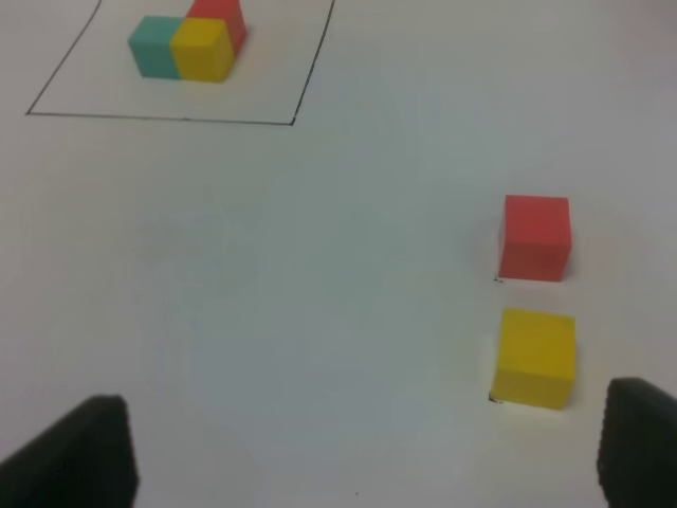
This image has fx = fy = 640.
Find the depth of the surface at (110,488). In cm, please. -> 11.1 cm
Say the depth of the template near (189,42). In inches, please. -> 22.5 in
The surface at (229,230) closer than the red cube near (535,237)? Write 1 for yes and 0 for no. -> 0
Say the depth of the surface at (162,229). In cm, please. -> 49.1 cm
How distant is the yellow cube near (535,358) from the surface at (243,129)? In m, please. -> 0.323 m
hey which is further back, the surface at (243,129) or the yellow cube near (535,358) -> The surface at (243,129)
